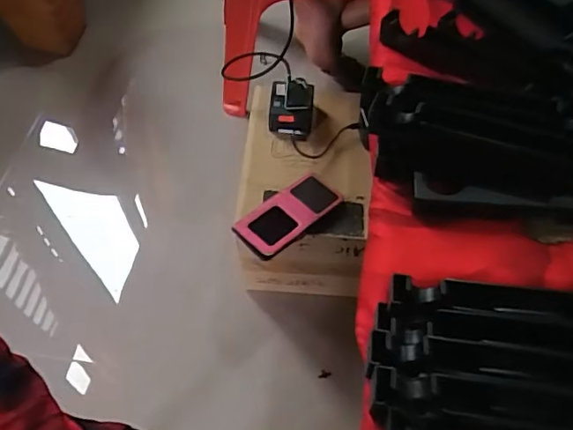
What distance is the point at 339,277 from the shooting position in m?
0.929

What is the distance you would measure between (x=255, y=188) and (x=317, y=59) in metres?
0.607

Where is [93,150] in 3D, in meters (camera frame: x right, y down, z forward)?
(-0.569, -0.191, 1.581)

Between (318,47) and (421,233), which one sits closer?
(421,233)

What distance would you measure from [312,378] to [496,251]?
53.1 cm

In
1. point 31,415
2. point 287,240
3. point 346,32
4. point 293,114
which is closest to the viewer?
point 31,415

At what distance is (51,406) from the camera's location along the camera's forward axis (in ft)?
1.043

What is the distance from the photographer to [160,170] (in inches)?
62.70

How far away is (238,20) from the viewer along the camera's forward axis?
1181 millimetres

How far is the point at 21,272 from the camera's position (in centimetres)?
242.1

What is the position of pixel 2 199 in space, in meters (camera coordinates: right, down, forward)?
(-1.258, -0.068, 2.369)

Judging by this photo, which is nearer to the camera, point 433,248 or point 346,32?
point 433,248

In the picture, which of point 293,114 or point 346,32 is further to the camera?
point 346,32

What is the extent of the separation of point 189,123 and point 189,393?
78.5 cm

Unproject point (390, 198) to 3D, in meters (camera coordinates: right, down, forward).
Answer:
(0.090, -0.014, 0.467)

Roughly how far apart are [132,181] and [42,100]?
1.229ft

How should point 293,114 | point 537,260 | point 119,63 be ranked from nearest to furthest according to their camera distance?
point 537,260 → point 293,114 → point 119,63

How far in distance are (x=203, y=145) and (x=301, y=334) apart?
0.720 m

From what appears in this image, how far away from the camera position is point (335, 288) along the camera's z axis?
950mm

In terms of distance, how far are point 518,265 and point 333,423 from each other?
1.657ft

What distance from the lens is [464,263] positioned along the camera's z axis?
42.7 centimetres

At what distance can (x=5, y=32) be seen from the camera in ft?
4.212

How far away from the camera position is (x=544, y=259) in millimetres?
428
